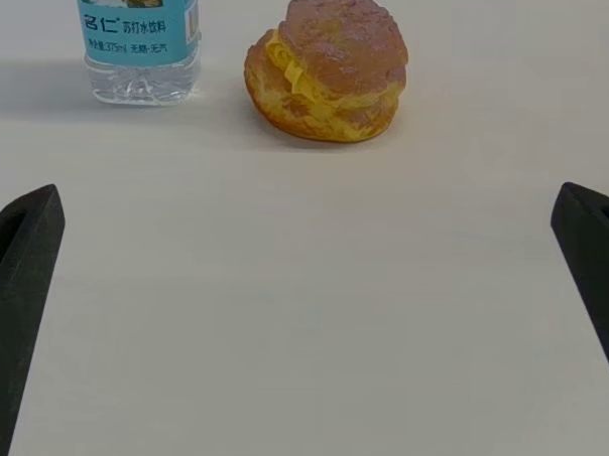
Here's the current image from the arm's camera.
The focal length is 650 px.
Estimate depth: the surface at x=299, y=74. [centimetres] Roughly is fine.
30 centimetres
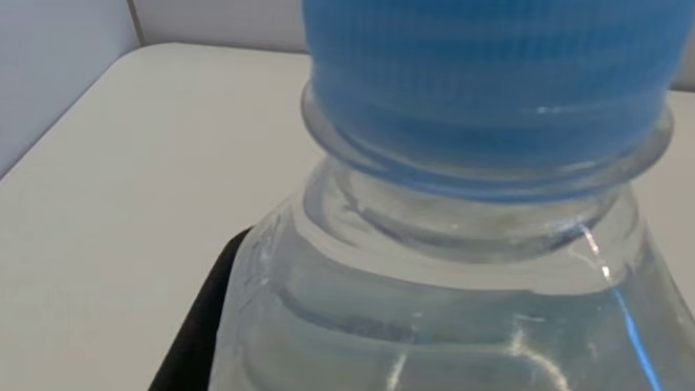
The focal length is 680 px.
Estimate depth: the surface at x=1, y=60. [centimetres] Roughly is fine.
32 centimetres
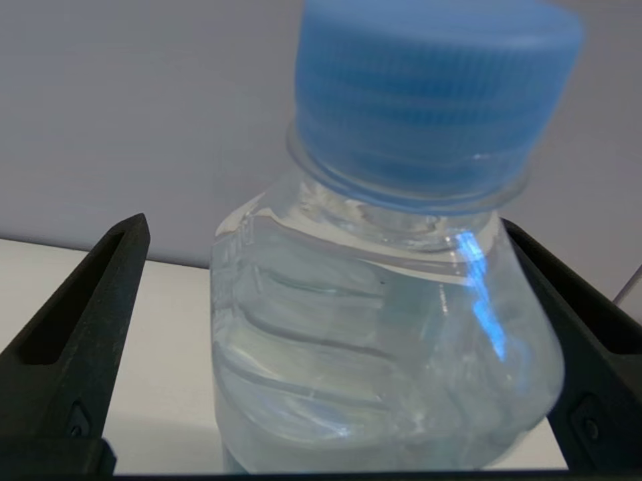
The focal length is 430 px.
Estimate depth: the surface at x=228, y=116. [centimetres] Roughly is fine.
20 centimetres
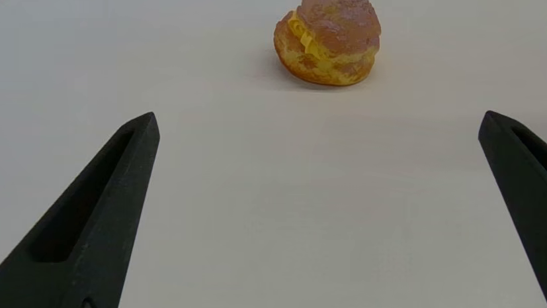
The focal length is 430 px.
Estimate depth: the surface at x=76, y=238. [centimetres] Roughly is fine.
9 centimetres
